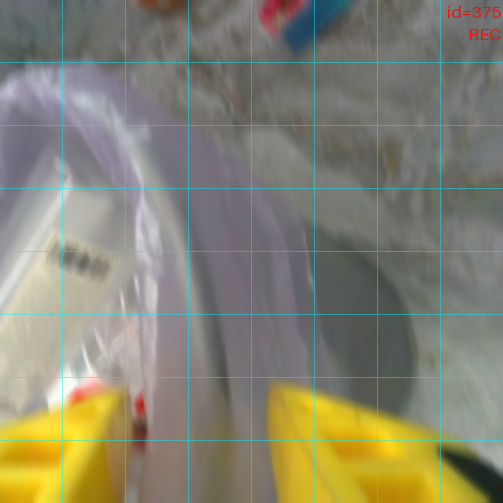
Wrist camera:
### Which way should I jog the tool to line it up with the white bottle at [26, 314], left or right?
left

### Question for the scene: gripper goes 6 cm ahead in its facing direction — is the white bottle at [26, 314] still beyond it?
Yes

